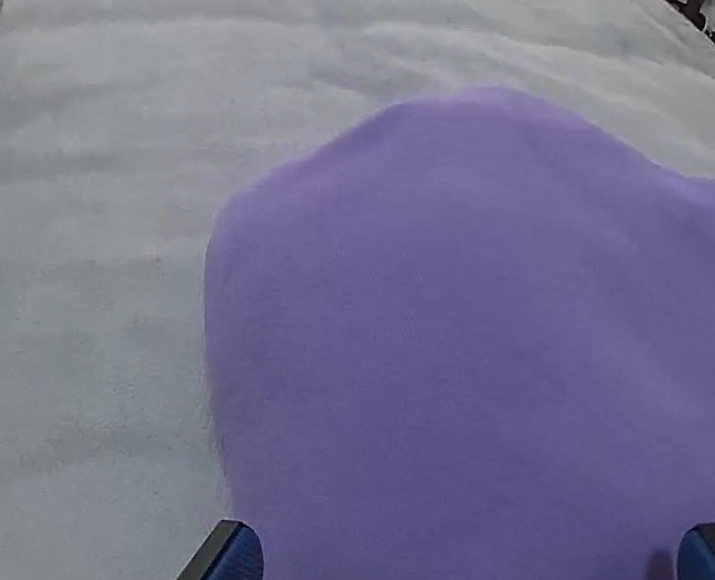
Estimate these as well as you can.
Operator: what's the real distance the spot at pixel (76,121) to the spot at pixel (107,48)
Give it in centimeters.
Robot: 9.5 cm
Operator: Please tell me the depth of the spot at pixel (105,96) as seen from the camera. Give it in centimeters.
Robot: 34.8 cm
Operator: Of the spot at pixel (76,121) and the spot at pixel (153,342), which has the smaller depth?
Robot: The spot at pixel (153,342)
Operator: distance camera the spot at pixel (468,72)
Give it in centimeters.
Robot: 41.9 cm
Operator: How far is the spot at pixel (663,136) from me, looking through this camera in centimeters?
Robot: 41.8 cm
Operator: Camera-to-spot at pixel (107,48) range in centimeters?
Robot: 38.8 cm
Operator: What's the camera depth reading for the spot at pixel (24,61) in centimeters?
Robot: 37.1 cm
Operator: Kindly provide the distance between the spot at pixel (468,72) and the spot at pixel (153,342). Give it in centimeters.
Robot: 30.2 cm
